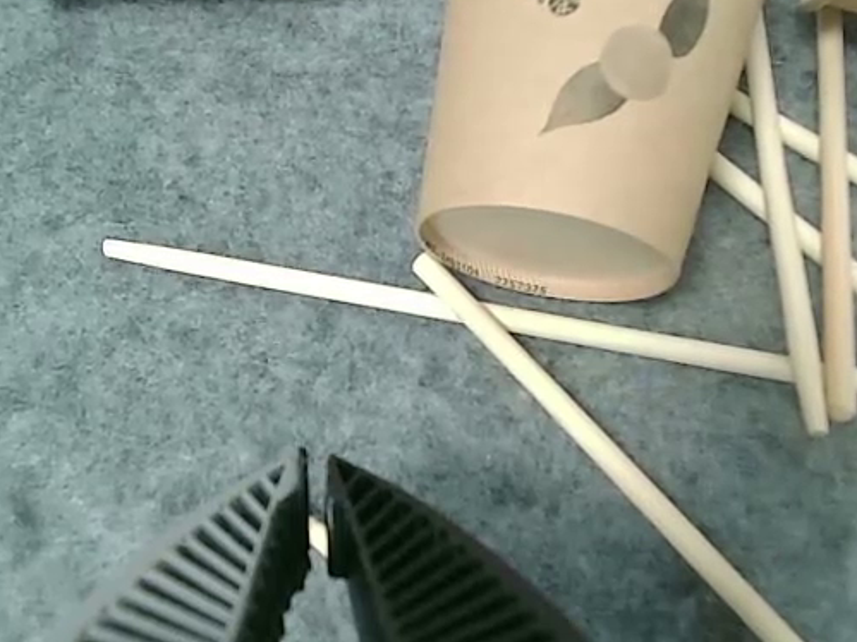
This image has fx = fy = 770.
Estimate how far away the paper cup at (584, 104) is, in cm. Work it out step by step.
True size ≈ 5.2 cm
Opposite edges: (437, 85), (723, 123)
Size in the image = sqrt((723 - 437)^2 + (123 - 85)^2) = 289 px
Distance = focal length * true size / size in the image = 770 * 5.2 / 289 = 13.9 cm
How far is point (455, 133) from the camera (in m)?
0.138
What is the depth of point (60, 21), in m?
0.213
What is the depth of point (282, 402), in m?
0.168
